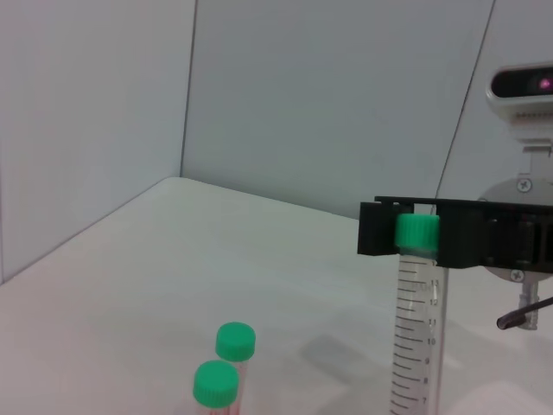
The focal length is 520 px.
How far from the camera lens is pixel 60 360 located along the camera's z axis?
0.399 metres

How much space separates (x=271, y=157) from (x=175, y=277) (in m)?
0.279

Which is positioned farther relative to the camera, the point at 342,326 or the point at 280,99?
the point at 280,99

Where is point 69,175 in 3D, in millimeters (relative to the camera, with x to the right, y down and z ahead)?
(-200, -34, 527)

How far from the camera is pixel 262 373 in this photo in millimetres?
425

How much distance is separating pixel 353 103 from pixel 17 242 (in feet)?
1.424

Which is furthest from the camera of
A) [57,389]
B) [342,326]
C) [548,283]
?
[548,283]

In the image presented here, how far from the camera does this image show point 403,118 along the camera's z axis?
0.686 metres

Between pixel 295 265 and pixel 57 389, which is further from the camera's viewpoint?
pixel 295 265

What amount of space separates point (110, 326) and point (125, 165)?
0.242 metres

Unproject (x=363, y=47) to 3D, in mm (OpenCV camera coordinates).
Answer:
(116, -205, 665)

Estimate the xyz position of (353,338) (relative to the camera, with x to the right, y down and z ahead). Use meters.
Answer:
(0.077, 0.119, 0.489)

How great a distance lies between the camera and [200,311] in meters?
0.484

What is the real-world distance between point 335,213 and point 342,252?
122 millimetres

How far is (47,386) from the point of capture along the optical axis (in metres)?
0.373

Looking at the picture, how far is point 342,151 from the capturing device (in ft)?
2.365

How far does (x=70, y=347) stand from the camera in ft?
1.356

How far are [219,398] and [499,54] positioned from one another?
22.13 inches

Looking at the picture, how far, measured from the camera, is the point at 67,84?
19.05 inches

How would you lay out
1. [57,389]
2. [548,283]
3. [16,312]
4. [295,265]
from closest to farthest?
1. [57,389]
2. [16,312]
3. [295,265]
4. [548,283]

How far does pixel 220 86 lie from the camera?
2.398 feet

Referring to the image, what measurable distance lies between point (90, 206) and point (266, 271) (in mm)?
206
